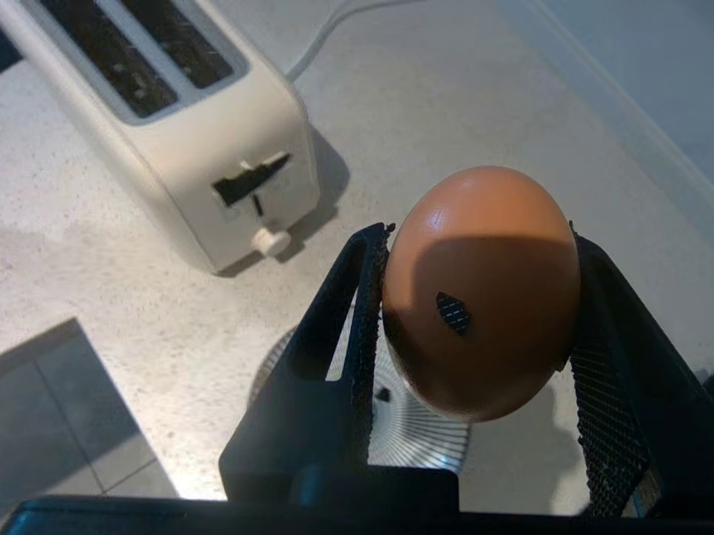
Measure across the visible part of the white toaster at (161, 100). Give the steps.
True size: about 12.3 cm
Opposite edges: (98, 153), (241, 35)
Size in pixels = sqrt((241 - 98)^2 + (153 - 35)^2) = 185 px
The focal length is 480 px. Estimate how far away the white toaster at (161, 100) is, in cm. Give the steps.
Depth = focal length * true size / size in pixels = 480 * 12.3 / 185 = 31.9 cm
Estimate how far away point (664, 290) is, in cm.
51.0
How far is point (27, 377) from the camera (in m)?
0.369
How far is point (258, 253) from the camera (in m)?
0.451
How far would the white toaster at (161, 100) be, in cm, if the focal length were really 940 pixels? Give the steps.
Depth = focal length * true size / size in pixels = 940 * 12.3 / 185 = 62.5 cm
